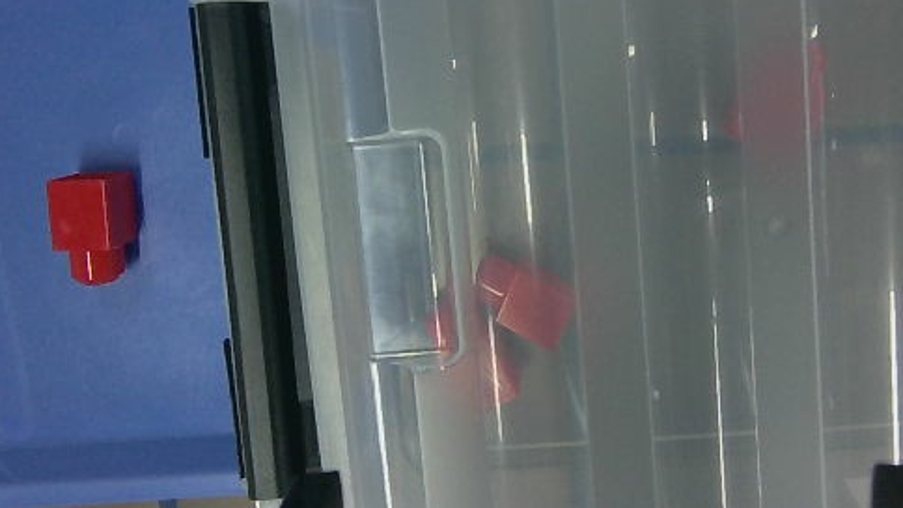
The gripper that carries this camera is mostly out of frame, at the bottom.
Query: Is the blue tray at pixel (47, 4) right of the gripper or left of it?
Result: Easy: left.
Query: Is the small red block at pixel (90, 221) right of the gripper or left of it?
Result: Easy: left.
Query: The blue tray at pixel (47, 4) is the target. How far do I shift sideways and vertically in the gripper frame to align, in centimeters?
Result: It's 27.4 cm to the left and 11.4 cm up.
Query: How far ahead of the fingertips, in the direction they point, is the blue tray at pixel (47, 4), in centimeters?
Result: About 31.2 cm.
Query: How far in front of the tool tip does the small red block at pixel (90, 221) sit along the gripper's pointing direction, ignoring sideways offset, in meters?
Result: Roughly 0.285 m.
